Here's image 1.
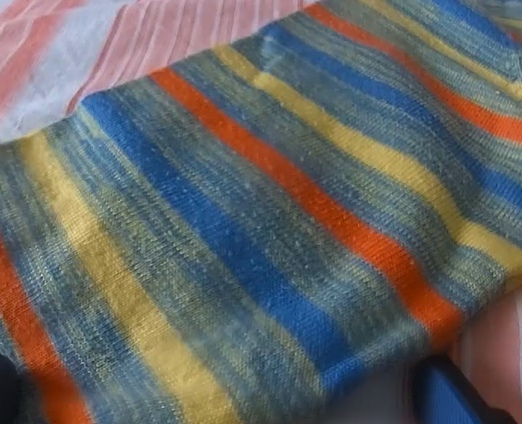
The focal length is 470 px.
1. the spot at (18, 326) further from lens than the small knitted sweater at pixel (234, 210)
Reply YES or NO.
NO.
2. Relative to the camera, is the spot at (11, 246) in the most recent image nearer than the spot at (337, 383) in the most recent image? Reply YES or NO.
NO.
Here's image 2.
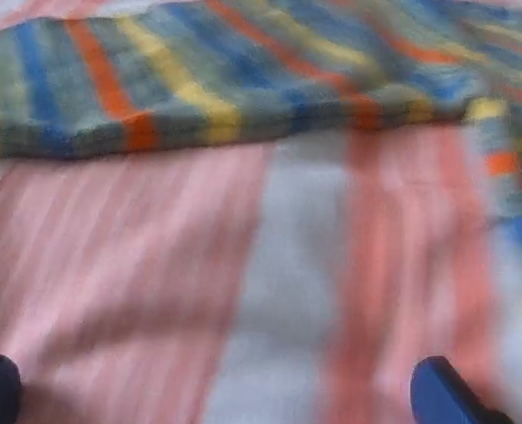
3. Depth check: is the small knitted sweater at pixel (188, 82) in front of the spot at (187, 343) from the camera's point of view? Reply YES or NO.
NO.
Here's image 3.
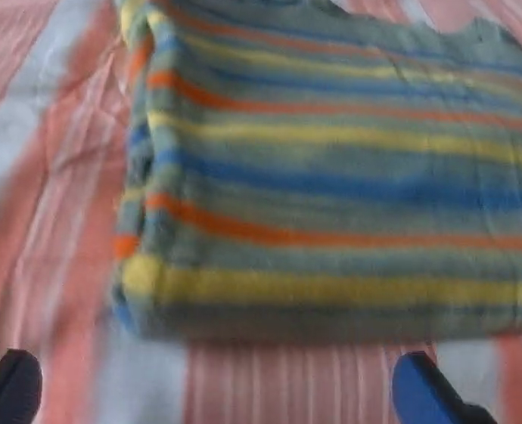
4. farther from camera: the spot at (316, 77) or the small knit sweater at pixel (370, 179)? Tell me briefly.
The spot at (316, 77) is the farther one.
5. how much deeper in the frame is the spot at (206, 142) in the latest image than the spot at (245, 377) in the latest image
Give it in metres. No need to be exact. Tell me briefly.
Just about 0.04 m.
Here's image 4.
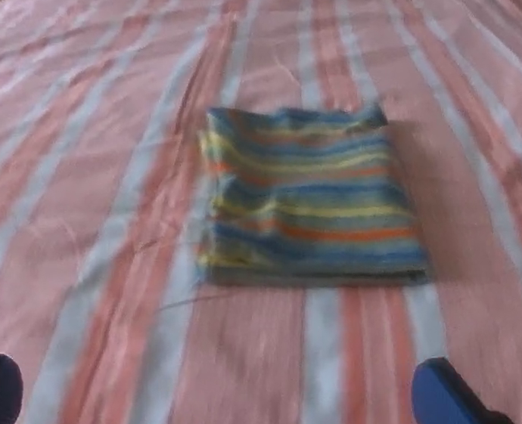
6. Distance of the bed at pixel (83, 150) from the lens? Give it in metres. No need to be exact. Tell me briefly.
Roughly 0.51 m.
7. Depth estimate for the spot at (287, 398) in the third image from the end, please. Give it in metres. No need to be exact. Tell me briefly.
The depth is 0.11 m.
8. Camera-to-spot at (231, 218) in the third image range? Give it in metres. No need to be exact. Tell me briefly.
0.16 m or so.
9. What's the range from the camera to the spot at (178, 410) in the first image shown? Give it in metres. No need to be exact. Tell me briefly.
It's 0.09 m away.
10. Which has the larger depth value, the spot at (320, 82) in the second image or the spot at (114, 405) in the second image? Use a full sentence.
The spot at (320, 82) in the second image is the farther one.
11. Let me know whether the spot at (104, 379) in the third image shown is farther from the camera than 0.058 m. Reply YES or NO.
YES.
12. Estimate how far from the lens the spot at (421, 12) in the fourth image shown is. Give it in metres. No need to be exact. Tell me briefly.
About 0.93 m.
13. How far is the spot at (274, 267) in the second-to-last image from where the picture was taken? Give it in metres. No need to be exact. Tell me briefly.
I'd estimate 0.15 m.
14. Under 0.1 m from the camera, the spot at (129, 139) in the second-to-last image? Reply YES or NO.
NO.
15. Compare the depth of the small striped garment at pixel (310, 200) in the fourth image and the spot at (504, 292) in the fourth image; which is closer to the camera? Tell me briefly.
The spot at (504, 292) in the fourth image.
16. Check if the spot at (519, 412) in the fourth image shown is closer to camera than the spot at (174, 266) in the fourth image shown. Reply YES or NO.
YES.
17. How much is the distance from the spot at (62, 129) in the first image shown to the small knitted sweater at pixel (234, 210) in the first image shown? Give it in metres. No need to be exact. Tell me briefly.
I get 0.07 m.
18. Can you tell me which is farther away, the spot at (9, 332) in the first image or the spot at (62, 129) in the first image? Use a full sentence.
The spot at (62, 129) in the first image lies farther out.
